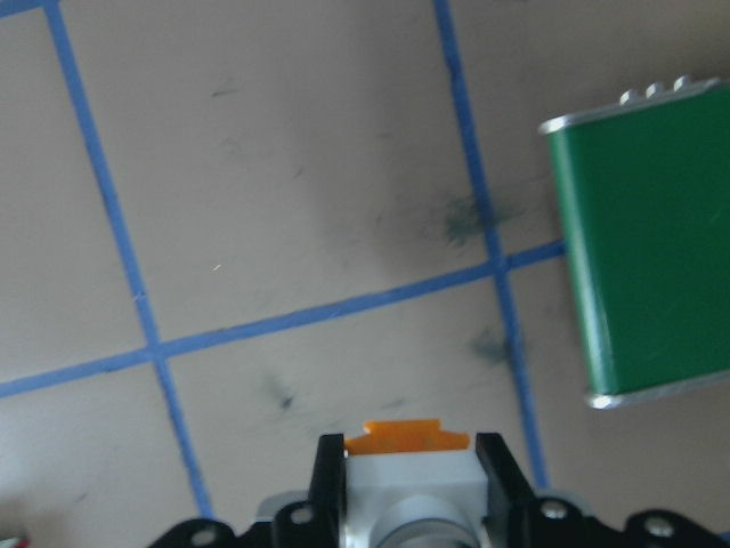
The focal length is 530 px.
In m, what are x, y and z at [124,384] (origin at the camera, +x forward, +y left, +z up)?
(0.372, 0.174, -0.080)

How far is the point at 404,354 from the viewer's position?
0.37 meters

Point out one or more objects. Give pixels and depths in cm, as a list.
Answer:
- button (408, 486): 13.7 cm

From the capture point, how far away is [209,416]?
0.38m

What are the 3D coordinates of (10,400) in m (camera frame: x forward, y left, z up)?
(0.374, 0.258, -0.092)

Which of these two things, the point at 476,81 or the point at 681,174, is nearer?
the point at 681,174

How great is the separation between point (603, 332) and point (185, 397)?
0.28m

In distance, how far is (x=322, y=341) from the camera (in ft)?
1.21

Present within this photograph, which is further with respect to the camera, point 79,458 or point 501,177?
point 79,458

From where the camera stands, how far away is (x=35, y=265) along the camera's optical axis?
36.0 cm

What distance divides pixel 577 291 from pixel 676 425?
162mm

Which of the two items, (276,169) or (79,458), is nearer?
(276,169)

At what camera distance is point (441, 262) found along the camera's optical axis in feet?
1.18

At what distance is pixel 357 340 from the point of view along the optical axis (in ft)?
1.21

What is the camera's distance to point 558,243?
0.36m

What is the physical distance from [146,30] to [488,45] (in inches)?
8.65

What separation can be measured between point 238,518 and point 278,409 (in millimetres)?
91

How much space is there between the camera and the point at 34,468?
38.2 centimetres
